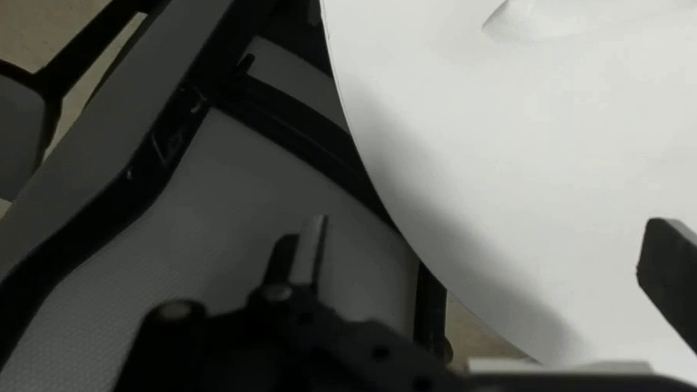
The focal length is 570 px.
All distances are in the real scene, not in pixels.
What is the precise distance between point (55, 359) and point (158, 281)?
91 mm

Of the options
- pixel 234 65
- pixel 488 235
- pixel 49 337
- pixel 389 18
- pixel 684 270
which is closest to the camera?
pixel 684 270

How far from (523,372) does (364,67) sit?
0.26 metres

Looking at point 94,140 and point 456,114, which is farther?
point 94,140

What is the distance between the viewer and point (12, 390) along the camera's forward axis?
13.27 inches

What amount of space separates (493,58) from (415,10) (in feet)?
0.17

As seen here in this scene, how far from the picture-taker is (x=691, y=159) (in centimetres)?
33.9

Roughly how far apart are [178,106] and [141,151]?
71 mm

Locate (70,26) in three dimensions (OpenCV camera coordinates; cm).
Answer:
(-67.2, -41.2, 139.4)

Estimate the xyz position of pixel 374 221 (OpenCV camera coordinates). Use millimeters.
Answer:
(31, 30, 675)

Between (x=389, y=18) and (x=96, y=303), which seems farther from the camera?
(x=96, y=303)

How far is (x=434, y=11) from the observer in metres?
0.30

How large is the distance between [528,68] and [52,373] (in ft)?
1.09

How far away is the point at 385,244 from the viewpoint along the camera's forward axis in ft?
2.16

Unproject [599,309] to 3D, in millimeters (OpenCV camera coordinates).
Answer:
(209, 95, 468)

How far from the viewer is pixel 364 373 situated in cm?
8.9

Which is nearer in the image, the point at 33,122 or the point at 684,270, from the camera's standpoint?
the point at 684,270

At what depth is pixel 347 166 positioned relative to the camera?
26.54 inches

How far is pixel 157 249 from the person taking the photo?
45.3 centimetres

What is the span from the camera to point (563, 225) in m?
0.41

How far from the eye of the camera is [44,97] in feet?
2.11

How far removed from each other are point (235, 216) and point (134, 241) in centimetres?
10.2

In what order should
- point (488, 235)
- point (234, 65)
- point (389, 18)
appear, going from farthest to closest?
1. point (234, 65)
2. point (488, 235)
3. point (389, 18)
